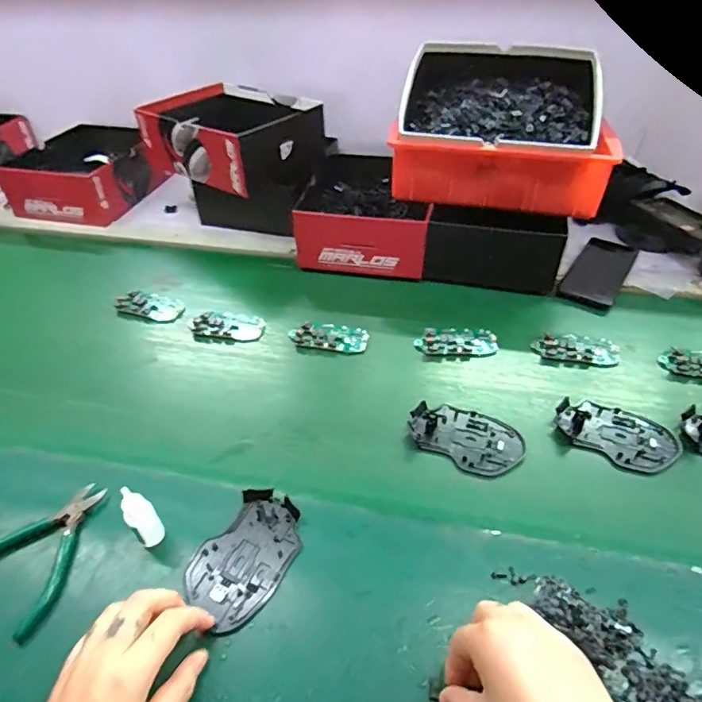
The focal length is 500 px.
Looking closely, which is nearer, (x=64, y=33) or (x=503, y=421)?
(x=503, y=421)

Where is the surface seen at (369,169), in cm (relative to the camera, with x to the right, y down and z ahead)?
(3.2, -31.1, 85.5)

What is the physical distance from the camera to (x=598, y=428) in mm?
524

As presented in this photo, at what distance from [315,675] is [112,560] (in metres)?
0.20

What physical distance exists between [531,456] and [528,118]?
1.472 ft

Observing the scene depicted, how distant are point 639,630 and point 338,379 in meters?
0.36

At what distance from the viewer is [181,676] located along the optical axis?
34.7cm

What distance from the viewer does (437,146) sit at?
0.64 meters

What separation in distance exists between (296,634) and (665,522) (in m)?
0.34

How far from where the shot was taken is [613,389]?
22.34 inches

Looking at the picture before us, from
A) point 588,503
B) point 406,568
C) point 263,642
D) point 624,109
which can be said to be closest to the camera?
point 263,642

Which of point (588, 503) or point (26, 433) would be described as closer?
point (588, 503)

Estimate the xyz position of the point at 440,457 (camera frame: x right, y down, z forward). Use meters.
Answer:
(0.090, 0.107, 0.504)

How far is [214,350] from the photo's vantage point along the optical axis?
0.63 m

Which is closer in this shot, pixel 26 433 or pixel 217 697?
pixel 217 697

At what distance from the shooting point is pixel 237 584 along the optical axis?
1.339 feet

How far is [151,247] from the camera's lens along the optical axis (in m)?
0.81

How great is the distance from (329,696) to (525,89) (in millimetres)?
742

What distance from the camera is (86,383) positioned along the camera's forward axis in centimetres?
57.9

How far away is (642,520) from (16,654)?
1.740 feet

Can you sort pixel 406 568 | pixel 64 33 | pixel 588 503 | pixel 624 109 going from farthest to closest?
1. pixel 64 33
2. pixel 624 109
3. pixel 588 503
4. pixel 406 568

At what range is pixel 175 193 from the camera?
3.166 feet

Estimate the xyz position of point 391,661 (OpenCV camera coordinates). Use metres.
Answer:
(0.030, 0.229, 0.367)
